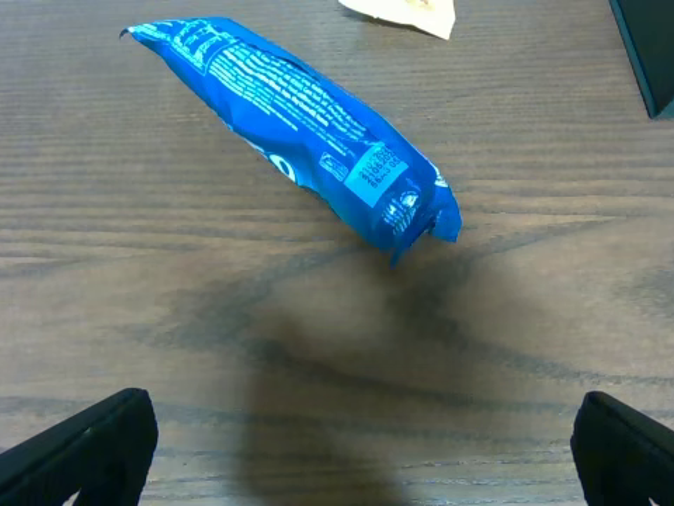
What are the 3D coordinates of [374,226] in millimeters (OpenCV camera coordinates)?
(15, -10, 183)

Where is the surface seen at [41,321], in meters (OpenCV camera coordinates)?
(-0.134, 0.031, 0.213)

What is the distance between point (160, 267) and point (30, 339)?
0.210 ft

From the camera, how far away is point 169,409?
0.636 feet

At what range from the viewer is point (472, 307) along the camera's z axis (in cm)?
19.9

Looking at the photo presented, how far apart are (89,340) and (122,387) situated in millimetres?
28

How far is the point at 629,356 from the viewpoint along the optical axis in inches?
7.31

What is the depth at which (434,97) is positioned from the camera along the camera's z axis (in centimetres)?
24.3

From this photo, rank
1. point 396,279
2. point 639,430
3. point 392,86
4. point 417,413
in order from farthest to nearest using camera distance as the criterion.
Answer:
point 392,86
point 396,279
point 417,413
point 639,430

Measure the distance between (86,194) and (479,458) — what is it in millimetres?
222

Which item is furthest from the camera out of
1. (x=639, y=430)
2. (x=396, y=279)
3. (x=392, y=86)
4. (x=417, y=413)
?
(x=392, y=86)

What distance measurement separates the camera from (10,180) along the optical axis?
244 mm

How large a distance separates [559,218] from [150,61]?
24.0 centimetres

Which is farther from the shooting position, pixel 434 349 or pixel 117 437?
pixel 434 349

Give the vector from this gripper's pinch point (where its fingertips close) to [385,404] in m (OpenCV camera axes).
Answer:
(0.016, 0.029, 0.092)

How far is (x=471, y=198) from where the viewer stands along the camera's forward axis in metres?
0.219

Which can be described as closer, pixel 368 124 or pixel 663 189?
pixel 368 124

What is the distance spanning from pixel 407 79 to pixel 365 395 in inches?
6.61

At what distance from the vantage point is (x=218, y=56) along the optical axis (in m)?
0.212

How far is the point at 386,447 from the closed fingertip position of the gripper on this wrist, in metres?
0.098

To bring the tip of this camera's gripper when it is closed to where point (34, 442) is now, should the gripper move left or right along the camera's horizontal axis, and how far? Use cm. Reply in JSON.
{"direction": "left", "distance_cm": 5.2}

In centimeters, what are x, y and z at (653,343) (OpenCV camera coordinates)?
(13.6, 3.9, 18.7)

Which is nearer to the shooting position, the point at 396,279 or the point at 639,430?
the point at 639,430

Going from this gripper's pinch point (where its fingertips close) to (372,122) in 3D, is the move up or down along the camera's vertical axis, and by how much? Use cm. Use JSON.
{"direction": "up", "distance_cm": 8.8}

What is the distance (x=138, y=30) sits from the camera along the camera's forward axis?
8.96 inches

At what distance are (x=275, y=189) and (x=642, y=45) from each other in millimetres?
213

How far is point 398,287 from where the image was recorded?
205mm
